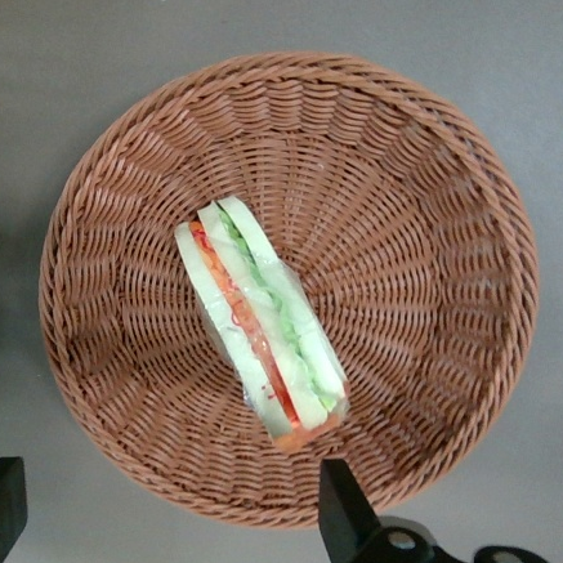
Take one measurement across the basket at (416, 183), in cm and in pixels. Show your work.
Real span: about 28.9 cm
Edges: (47, 346), (531, 229)
Span in the image = sqrt((531 - 47)^2 + (346 - 229)^2) = 498 px
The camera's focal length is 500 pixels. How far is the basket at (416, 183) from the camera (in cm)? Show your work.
Depth = focal length * real span / span in the image = 500 * 28.9 / 498 = 29.0 cm
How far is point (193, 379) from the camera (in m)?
0.353
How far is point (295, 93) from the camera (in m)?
0.276
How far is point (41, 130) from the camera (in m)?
0.332
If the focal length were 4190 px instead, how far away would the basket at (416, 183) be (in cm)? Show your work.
Depth = focal length * real span / span in the image = 4190 * 28.9 / 498 = 243.2 cm
